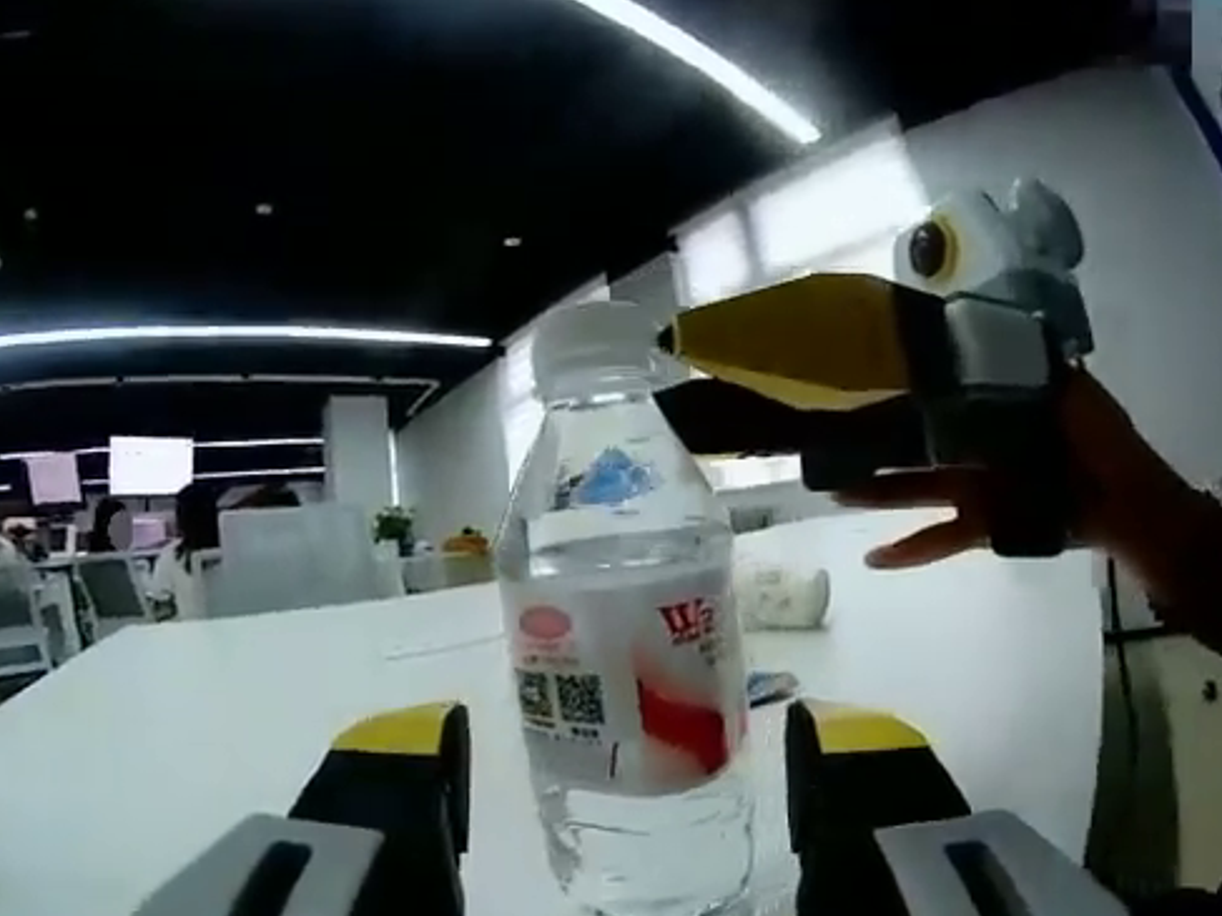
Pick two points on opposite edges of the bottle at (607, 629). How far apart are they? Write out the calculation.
Physical size ≈ 5.1 cm
Opposite edges: (511, 645), (734, 609)
Apparent size = √((734 − 511)² + (645 − 609)²) = 226 px
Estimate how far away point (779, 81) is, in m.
2.041
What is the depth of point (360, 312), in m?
3.793
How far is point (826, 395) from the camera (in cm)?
9.6
